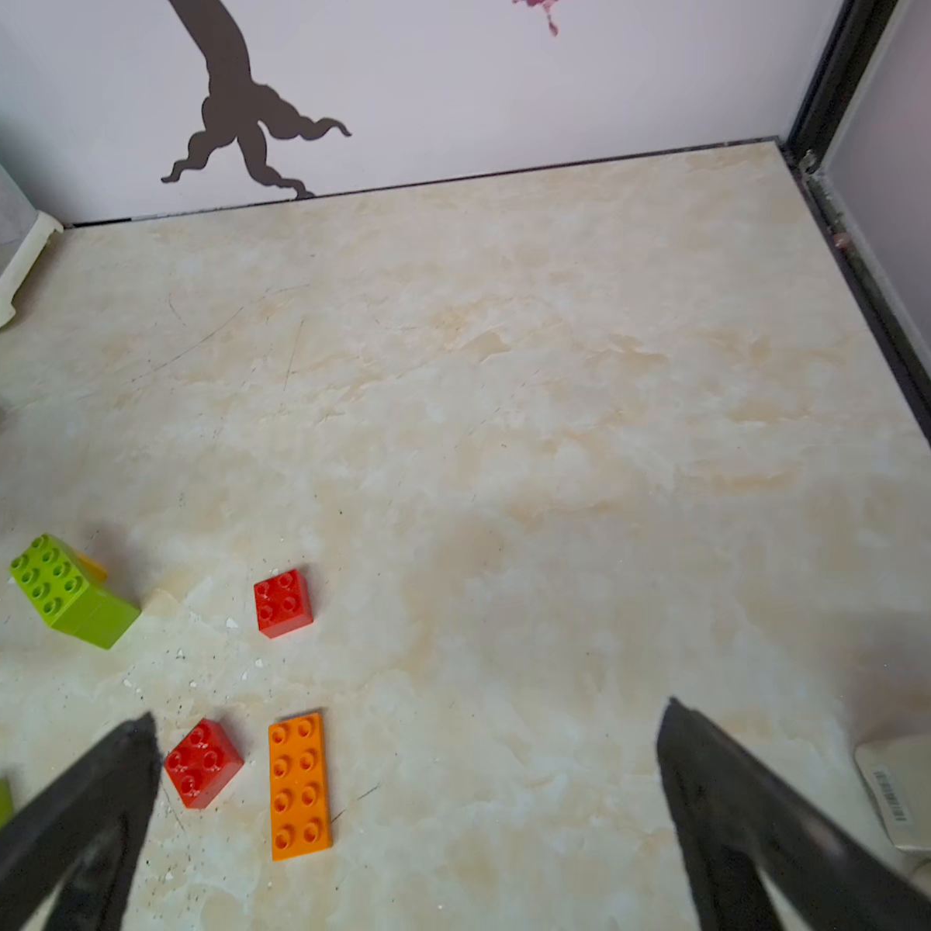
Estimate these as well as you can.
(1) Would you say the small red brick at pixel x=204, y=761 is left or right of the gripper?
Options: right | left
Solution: left
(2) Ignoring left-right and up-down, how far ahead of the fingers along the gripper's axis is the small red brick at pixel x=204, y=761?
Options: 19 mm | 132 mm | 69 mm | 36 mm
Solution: 132 mm
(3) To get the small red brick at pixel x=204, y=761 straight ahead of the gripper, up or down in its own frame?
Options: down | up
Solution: down
